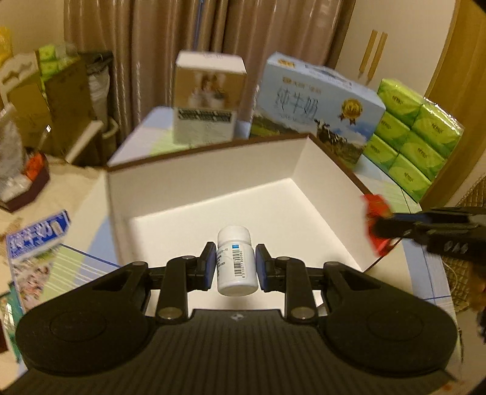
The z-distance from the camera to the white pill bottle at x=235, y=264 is 12.2 cm.
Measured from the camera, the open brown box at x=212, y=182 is 36.0 cm away.
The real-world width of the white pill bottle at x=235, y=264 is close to 2.2 cm.
